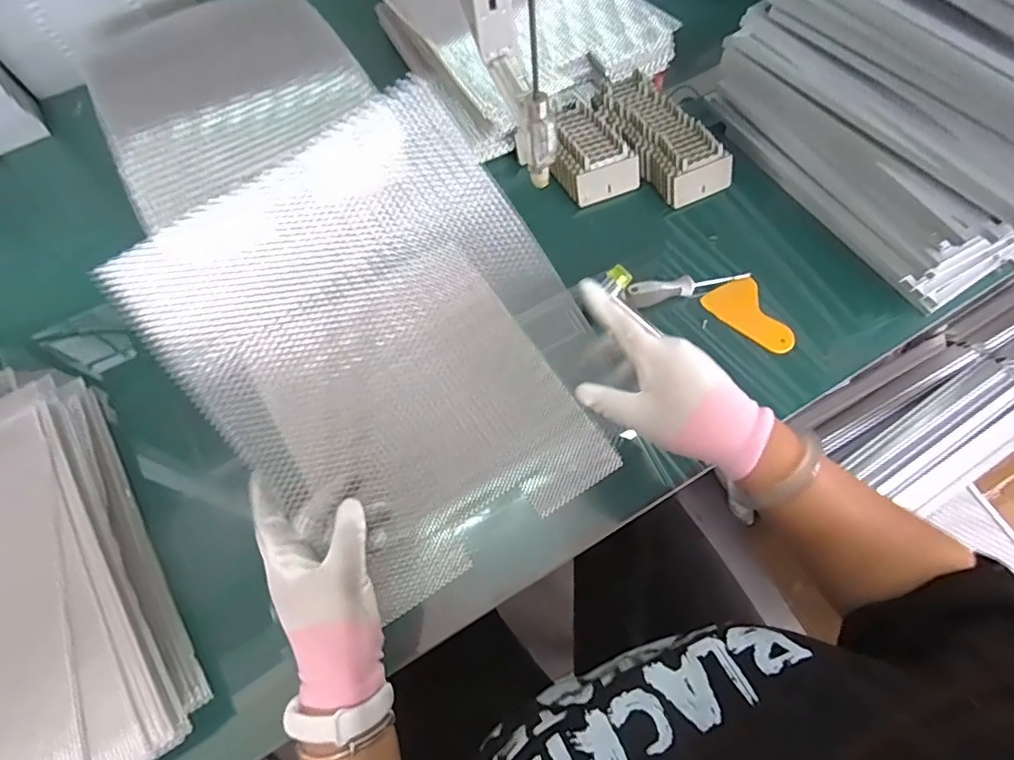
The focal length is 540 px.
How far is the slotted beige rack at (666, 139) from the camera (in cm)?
68.4
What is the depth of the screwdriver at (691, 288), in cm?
61.3
